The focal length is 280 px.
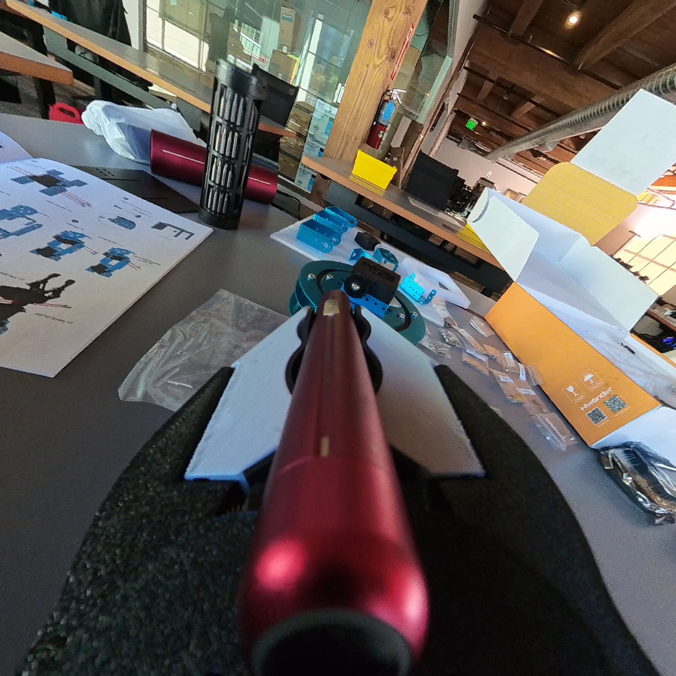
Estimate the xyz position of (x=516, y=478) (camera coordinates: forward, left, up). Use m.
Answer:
(0.062, -0.039, -0.031)

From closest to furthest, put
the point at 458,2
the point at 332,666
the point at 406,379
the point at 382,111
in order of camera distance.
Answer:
the point at 332,666 → the point at 406,379 → the point at 382,111 → the point at 458,2

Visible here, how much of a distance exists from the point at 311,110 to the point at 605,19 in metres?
4.369

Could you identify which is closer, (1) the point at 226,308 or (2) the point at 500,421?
(2) the point at 500,421

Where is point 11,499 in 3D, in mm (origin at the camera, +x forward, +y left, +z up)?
(127, 146, -72)

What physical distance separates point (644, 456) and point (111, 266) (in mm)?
611

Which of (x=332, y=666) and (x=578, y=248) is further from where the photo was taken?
(x=578, y=248)

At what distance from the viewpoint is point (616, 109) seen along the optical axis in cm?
386.1

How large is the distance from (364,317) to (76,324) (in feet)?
0.705

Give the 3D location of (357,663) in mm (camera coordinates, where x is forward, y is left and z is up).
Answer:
(37, -3, -42)

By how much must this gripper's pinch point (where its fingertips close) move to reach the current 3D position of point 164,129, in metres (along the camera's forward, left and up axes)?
(0.328, 0.293, 0.338)

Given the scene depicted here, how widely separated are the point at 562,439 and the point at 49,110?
2945 millimetres

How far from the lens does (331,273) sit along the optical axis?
25.8 cm

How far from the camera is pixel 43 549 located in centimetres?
12.0

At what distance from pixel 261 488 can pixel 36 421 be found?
173mm

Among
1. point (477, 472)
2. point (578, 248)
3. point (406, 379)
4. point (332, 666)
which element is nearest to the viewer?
point (332, 666)

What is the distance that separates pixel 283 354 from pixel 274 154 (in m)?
2.596

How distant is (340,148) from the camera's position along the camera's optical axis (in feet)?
7.693

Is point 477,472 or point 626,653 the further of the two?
point 477,472

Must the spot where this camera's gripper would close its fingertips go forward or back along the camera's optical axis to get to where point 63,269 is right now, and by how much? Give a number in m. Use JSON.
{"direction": "forward", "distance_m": 0.084}

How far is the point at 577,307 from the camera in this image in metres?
0.574

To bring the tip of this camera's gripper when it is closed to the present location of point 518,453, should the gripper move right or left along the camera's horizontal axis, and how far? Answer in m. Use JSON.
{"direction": "right", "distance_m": 0.044}

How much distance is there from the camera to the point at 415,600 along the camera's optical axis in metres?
0.041

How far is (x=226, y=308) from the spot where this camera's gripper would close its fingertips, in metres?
0.166

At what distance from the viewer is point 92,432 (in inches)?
6.23

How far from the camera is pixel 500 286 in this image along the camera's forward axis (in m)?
1.277

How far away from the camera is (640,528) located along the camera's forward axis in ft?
0.901
